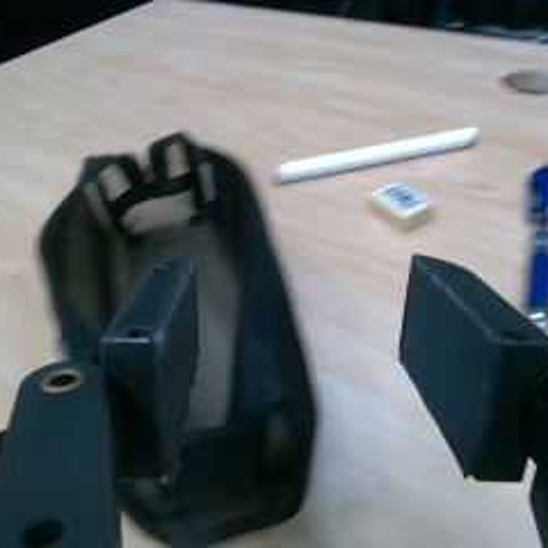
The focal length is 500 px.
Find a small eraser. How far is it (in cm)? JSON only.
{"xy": [400, 202], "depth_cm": 29.3}
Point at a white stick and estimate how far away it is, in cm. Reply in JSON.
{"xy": [318, 165], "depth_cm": 33.8}
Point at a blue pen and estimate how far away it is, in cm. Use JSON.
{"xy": [544, 176], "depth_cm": 30.0}
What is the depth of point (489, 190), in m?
0.312
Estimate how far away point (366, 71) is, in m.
0.466
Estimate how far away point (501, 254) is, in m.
0.269
